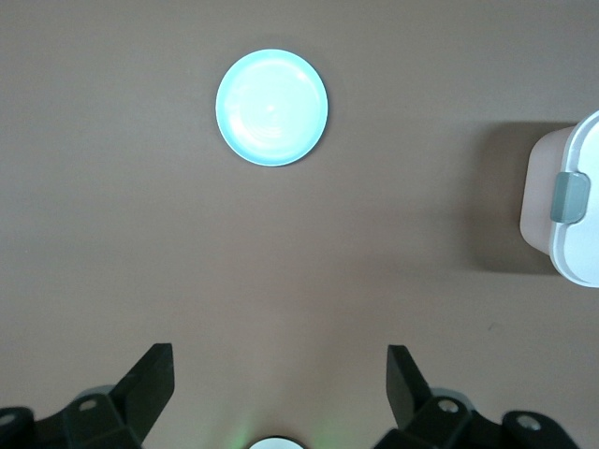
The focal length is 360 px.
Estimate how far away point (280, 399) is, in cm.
71.0
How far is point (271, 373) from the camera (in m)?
0.700
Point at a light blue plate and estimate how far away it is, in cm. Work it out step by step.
Pixel: (271, 97)
Opposite edges: (271, 50), (271, 166)
Span in the image = 166 − 50 = 116 px
Physical span ≈ 18.4 cm
Depth = focal length × physical span / span in the image = 360 × 18.4 / 116 = 57.1 cm
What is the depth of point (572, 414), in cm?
67.8
